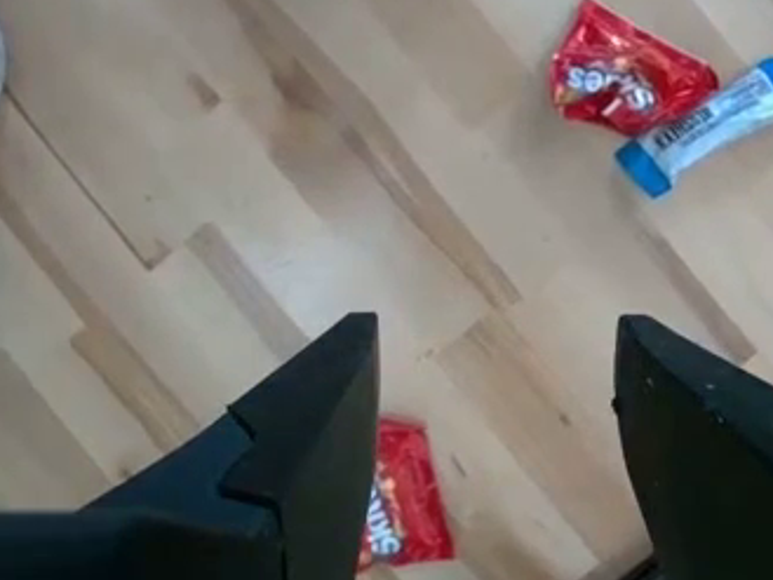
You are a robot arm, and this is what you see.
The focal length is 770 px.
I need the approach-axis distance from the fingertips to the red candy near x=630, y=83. 0.280m more.
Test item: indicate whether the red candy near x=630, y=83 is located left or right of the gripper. Right, I think.
